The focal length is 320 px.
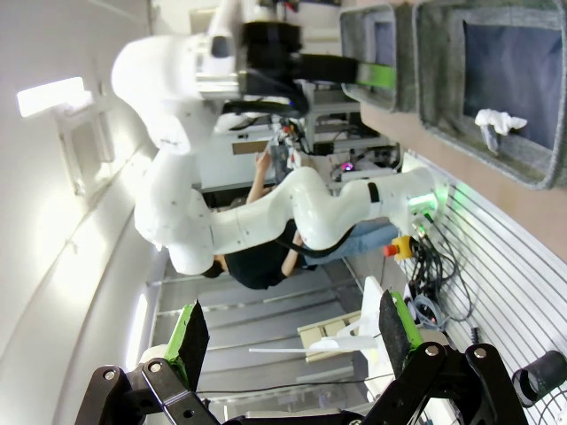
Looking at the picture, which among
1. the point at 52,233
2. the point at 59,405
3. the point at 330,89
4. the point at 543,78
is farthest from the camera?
the point at 330,89

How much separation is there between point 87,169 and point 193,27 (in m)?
3.87

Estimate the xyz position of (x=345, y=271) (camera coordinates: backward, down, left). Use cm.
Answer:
(-419.0, 66.8, -85.8)

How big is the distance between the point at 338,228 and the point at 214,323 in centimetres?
324.0

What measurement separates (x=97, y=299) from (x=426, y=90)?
2643 millimetres

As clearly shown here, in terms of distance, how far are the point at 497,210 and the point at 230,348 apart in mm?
3260

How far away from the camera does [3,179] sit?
52.34 inches

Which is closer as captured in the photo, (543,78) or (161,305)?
(543,78)

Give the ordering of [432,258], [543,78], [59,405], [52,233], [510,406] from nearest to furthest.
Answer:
1. [510,406]
2. [543,78]
3. [432,258]
4. [59,405]
5. [52,233]

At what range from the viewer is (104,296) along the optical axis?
241.7 cm

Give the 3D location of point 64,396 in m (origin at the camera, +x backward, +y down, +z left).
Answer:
(-1.494, 1.103, 1.360)

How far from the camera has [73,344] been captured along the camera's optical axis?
1766mm

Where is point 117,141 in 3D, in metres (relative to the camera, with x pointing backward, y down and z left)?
(-3.115, -0.852, 1.751)

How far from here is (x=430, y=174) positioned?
0.83 metres

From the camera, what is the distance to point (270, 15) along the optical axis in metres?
0.32

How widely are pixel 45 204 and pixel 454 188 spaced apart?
221.4cm

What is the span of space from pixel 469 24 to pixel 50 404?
2357 mm

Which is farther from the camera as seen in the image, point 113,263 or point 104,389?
point 113,263

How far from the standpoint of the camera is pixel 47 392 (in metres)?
1.35

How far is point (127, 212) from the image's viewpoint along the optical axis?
316.1 cm

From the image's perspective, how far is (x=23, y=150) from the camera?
5.025ft

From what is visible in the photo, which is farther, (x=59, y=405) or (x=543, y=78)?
(x=59, y=405)

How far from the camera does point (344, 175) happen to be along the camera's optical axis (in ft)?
8.74
